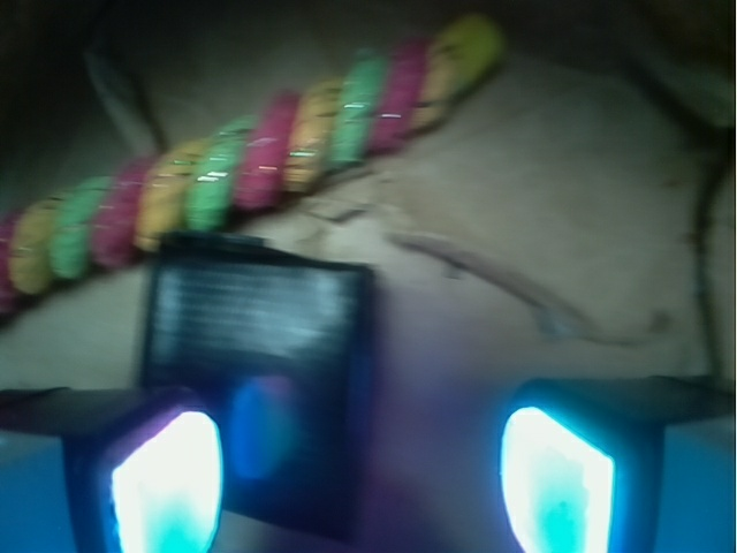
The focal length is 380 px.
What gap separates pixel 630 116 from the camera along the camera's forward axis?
84mm

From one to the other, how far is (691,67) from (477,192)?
0.051 meters

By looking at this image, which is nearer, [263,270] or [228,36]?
[263,270]

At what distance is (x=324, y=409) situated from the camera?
0.211 ft

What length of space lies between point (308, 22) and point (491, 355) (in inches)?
3.47

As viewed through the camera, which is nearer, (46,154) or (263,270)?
(263,270)

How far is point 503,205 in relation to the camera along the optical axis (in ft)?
0.276

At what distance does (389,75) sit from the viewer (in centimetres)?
7.6

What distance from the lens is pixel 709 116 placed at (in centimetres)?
7.0

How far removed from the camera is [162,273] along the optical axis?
0.067 metres

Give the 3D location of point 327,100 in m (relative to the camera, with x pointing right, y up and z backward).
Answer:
(-0.004, 0.036, -0.075)

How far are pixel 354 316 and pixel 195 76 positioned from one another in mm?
70

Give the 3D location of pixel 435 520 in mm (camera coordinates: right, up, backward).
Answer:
(18, -51, -78)

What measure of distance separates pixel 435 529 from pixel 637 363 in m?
0.057

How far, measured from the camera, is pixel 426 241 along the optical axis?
0.084 m

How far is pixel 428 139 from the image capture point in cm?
8.6

